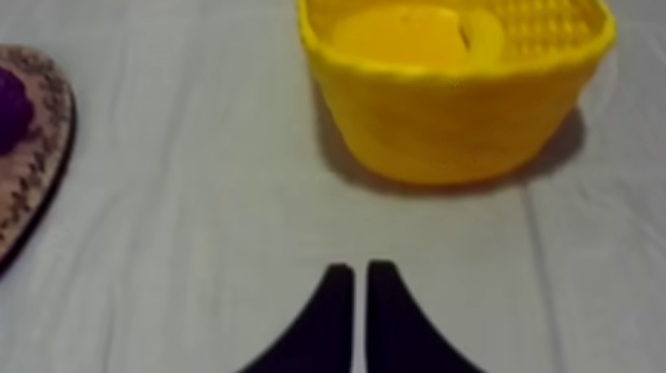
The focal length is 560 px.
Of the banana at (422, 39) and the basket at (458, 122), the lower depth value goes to the basket.
